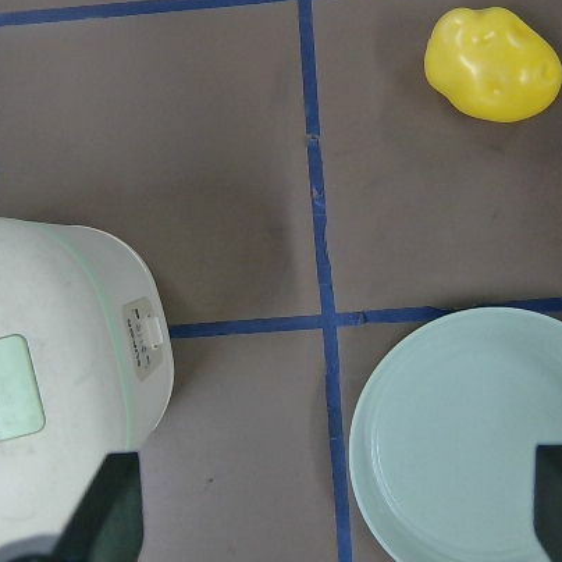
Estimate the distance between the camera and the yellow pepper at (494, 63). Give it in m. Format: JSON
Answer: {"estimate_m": 0.418}
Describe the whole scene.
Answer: A grayish-brown surface is divided into sections by strips of blue tape. A white appliance-like object with pale green accents is at the left, a pale round plate is at the lower right, and a shiny yellow object resembling a pepper is at the upper right. Dark gripper fingers show at the lower left and right edges.
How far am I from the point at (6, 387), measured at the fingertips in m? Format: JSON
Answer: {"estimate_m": 0.188}
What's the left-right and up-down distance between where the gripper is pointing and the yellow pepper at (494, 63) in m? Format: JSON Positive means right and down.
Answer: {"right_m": 0.123, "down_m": -0.141}
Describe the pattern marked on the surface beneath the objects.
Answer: Blue lines cross each other to form a grid on the surface.
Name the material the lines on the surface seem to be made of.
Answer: Adhesive tape
